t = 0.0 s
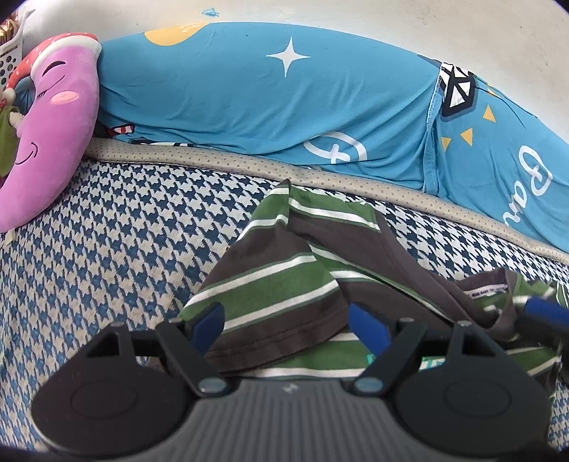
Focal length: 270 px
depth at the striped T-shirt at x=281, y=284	8 inches
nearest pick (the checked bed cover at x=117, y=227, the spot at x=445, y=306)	the spot at x=445, y=306
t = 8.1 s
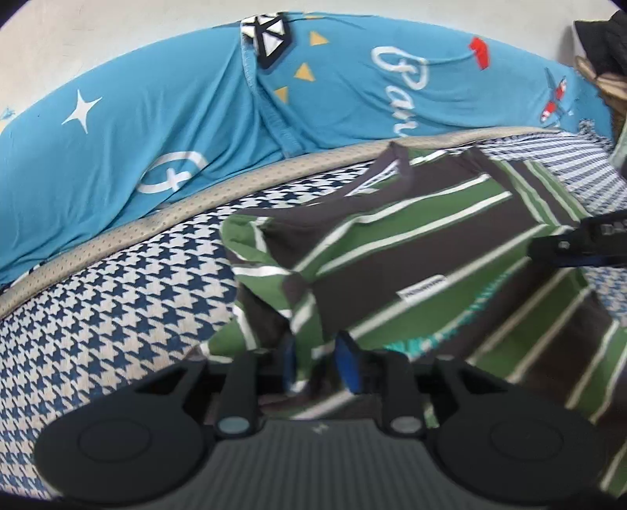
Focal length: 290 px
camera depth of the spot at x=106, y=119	8 inches
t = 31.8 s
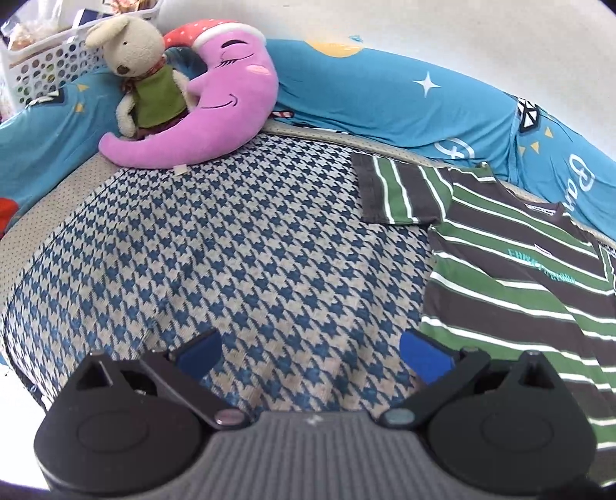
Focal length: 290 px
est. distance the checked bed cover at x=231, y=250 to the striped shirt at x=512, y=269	13 inches
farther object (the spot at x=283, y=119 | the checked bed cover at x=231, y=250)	the spot at x=283, y=119
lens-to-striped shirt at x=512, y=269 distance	12 inches
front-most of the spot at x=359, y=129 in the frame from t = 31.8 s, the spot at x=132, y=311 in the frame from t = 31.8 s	the spot at x=132, y=311 in the frame from t = 31.8 s
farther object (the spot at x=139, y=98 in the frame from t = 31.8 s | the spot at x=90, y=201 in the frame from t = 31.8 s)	the spot at x=139, y=98 in the frame from t = 31.8 s
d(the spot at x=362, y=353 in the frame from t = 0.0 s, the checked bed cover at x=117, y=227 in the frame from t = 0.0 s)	11 inches
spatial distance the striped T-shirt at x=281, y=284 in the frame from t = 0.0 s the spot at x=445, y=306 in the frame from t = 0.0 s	5 inches
